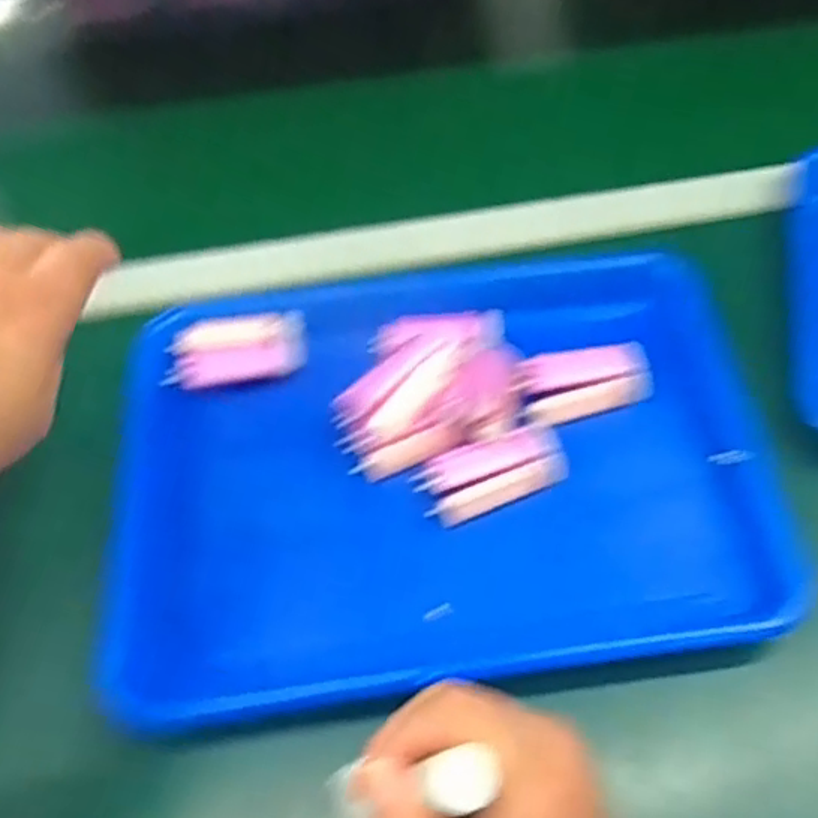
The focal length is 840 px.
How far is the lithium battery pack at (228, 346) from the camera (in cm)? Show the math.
Edge pixels: (173, 358), (305, 342)
Actual size ~ 7.8 cm
Apparent size = sqrt((305 - 173)**2 + (358 - 342)**2) = 133 px
Distance from the camera = focal length * actual size / apparent size = 840 * 7.8 / 133 = 49.3 cm
